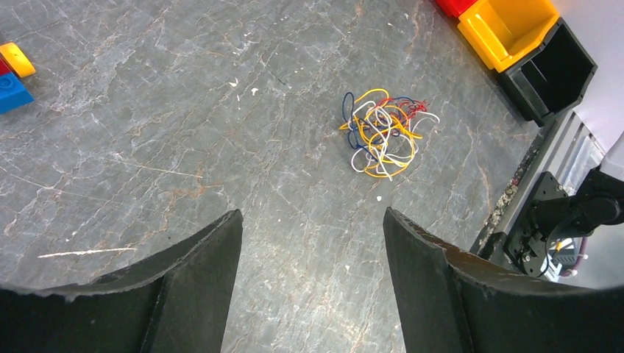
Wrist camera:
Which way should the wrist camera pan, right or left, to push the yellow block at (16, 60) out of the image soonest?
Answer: Right.
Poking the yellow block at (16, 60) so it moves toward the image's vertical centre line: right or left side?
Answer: Left.
